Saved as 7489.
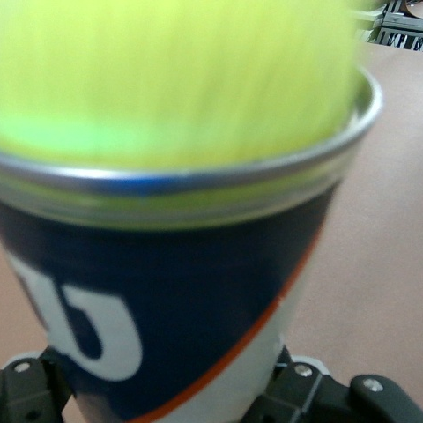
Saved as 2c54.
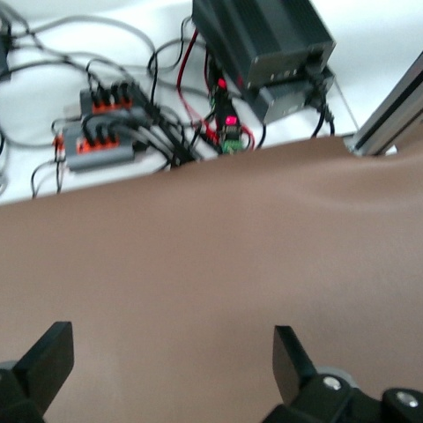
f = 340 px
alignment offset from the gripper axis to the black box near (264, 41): Right: 10.0 cm, up: 26.5 cm
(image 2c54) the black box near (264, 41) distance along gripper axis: 30.6 cm
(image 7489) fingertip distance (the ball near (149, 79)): 13.3 cm
